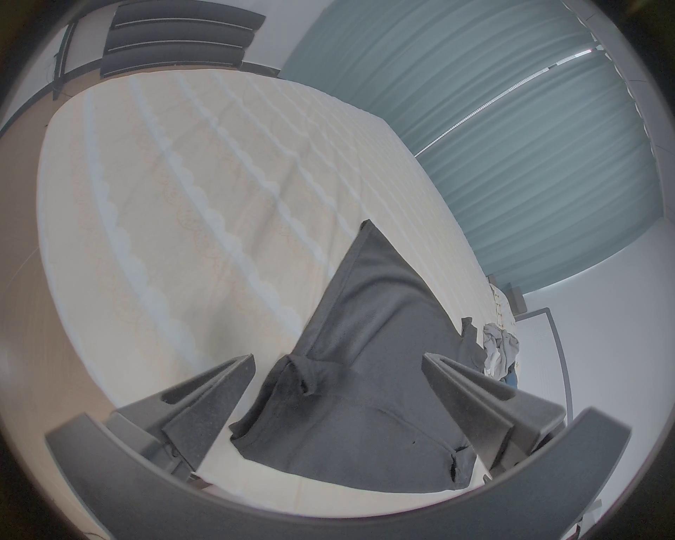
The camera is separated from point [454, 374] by 0.065 m.
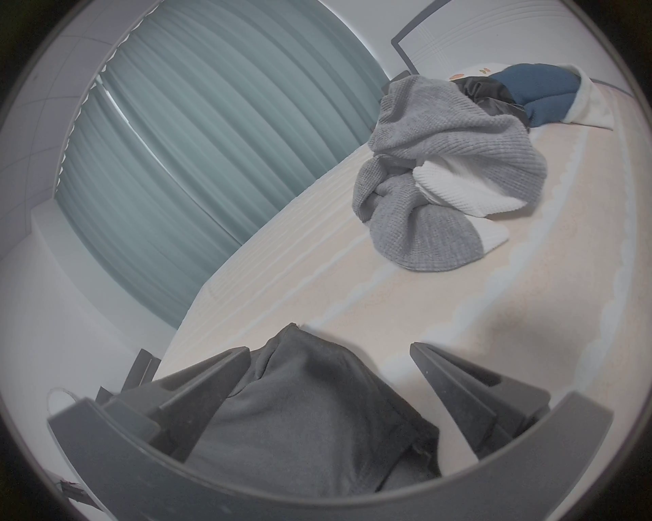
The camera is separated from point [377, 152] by 0.194 m.
